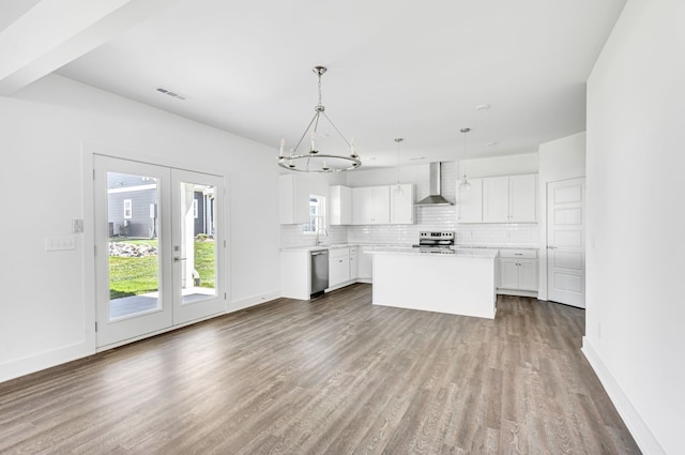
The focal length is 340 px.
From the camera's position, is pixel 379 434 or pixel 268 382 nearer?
pixel 379 434

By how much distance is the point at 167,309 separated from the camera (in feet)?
14.3

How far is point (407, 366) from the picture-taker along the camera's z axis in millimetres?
3229

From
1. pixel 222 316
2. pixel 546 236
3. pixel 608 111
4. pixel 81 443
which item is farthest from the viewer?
pixel 546 236

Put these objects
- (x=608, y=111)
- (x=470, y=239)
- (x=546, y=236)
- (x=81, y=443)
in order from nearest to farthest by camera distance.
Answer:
(x=81, y=443) → (x=608, y=111) → (x=546, y=236) → (x=470, y=239)

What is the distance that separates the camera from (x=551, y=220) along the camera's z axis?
19.3 feet

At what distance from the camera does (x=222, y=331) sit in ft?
14.3

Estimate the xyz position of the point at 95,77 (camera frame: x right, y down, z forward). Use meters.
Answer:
(-2.42, -1.47, 3.31)

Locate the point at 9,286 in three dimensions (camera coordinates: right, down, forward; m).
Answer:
(-2.95, 0.52, 2.98)

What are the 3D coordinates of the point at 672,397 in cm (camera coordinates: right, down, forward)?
(166, 85, 169)

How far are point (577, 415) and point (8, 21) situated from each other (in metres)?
4.88

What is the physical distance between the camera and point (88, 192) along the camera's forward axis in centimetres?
353

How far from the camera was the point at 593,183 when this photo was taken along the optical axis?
3215mm

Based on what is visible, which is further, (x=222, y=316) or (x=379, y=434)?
(x=222, y=316)

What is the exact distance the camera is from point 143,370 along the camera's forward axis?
3.15 meters

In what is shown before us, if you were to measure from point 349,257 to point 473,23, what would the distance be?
5935 millimetres

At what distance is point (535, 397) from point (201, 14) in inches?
147

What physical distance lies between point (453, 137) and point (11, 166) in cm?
553

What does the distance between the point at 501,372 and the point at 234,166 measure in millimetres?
4525

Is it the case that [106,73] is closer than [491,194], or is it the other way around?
[106,73]

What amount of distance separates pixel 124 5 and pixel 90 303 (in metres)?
3.01

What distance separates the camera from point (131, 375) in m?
3.05

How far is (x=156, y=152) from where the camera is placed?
420 cm
